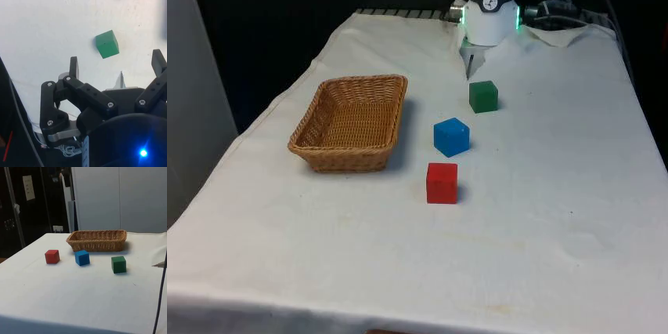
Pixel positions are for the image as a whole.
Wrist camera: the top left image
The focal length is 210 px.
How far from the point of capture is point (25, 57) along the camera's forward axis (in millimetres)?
675

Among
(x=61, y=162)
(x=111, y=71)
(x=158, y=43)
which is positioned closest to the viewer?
(x=158, y=43)

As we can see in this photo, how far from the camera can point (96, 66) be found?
686 millimetres

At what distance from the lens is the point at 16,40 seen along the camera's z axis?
0.63m

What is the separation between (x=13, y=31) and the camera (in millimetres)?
611

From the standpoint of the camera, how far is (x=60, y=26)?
23.21 inches

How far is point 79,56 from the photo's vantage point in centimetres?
66.0

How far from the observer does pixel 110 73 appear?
707 mm

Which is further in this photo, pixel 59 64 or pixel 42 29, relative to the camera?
pixel 59 64

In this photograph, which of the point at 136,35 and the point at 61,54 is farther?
the point at 61,54

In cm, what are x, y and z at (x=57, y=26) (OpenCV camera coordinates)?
(-7.2, -15.8, 59.0)

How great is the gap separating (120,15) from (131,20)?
34 millimetres

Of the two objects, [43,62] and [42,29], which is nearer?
[42,29]

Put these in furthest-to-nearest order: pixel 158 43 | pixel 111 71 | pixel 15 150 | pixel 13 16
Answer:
pixel 15 150
pixel 111 71
pixel 158 43
pixel 13 16

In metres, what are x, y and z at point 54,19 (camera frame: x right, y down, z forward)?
(-0.077, -0.171, 0.577)

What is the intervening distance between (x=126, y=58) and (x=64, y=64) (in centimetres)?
19.8

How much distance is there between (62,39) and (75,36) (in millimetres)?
43

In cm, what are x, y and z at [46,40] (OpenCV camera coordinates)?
(-10.7, -12.5, 62.5)

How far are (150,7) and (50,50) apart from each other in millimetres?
304

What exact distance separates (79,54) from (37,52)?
131 mm

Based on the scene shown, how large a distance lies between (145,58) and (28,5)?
36.8 centimetres

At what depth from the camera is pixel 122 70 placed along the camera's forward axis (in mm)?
695

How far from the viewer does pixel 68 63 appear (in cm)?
68.3
